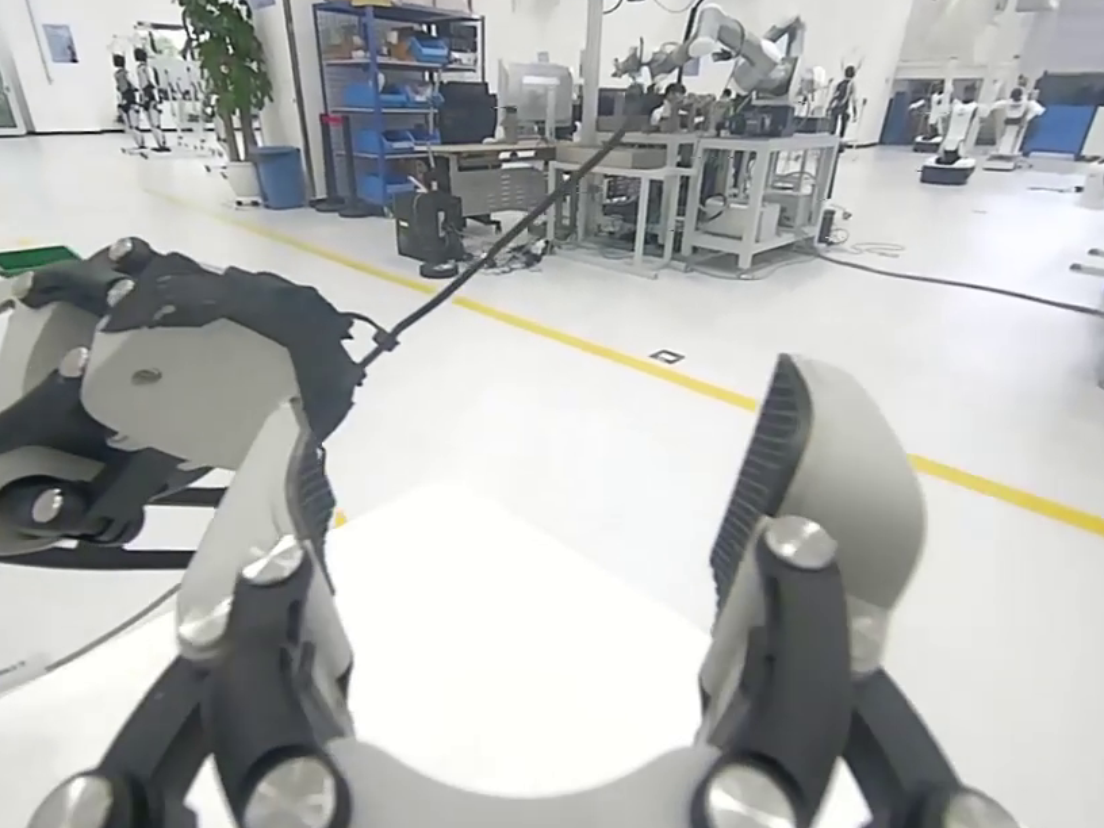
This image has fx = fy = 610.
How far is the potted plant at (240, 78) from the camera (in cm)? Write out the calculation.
Physical size ≈ 50.3 cm
Edges: (204, 90), (267, 70)
Apparent size = √((267 - 204)² + (90 - 70)²) = 66 px
Depth = focal length × physical size / apparent size = 610 × 50.3 / 66 = 464.9 cm
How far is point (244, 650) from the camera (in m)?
0.074
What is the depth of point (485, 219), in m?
4.538
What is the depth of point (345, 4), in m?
4.460
